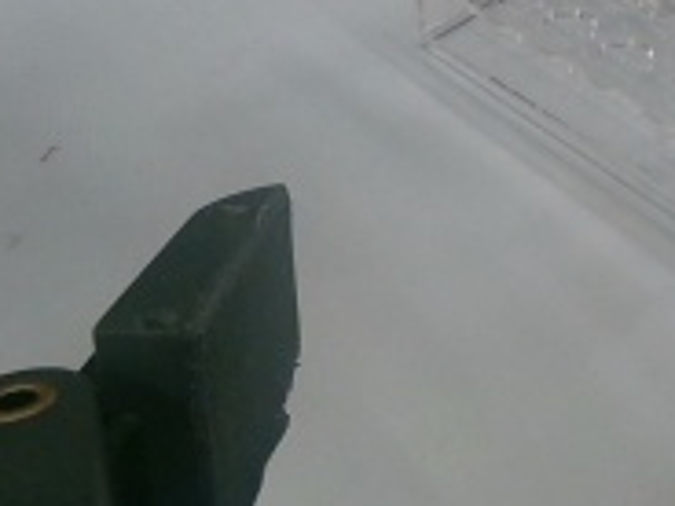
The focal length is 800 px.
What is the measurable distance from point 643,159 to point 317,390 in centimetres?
12.6

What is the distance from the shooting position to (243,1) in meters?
0.35

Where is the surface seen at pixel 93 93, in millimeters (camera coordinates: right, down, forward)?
(-92, -62, 325)

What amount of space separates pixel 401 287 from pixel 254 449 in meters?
0.16

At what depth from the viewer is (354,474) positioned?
204 mm

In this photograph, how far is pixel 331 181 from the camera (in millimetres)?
273

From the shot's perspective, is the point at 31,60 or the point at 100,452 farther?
the point at 31,60

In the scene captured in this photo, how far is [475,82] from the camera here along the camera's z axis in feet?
0.96

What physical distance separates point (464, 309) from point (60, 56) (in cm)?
21.1

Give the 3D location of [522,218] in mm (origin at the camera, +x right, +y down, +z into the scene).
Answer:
(59, -11, 248)

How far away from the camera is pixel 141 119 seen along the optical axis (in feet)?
1.02

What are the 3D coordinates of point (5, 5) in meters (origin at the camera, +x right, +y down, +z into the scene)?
(-0.143, -0.109, 0.376)

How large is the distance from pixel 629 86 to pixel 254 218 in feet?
0.57

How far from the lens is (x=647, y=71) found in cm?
21.9

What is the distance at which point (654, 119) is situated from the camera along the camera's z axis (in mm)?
229

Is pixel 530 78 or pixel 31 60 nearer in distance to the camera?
pixel 530 78

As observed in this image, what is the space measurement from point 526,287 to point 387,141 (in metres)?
0.08

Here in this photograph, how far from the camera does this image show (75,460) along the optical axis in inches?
2.62

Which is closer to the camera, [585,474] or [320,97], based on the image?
[585,474]

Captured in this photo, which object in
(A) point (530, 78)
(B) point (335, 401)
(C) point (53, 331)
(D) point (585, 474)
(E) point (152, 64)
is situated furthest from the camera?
(E) point (152, 64)

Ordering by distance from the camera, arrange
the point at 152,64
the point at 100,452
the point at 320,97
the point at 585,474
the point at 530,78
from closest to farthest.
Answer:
1. the point at 100,452
2. the point at 585,474
3. the point at 530,78
4. the point at 320,97
5. the point at 152,64

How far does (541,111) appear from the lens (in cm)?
27.7

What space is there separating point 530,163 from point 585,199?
0.96 inches
